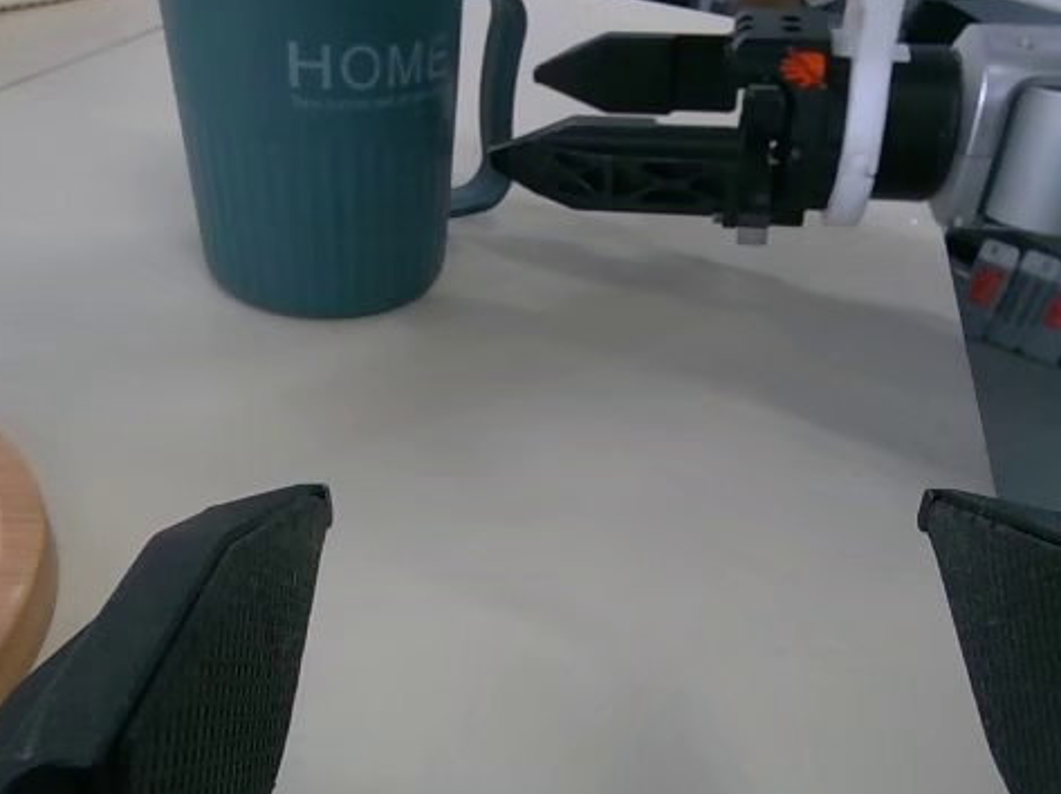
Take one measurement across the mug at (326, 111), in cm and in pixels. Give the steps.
Physical span ≈ 7.2 cm
Edge pixels: (178, 111), (454, 111)
Apparent span = 454 − 178 = 276 px
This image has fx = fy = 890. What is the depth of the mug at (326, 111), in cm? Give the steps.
Distance from the camera = focal length × physical span ÷ apparent span = 890 × 7.2 ÷ 276 = 23.2 cm
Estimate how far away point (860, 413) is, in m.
0.262
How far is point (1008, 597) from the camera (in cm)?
8.5
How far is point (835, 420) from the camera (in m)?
0.258
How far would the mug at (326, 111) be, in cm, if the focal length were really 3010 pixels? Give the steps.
Distance from the camera = focal length × physical span ÷ apparent span = 3010 × 7.2 ÷ 276 = 78.5 cm
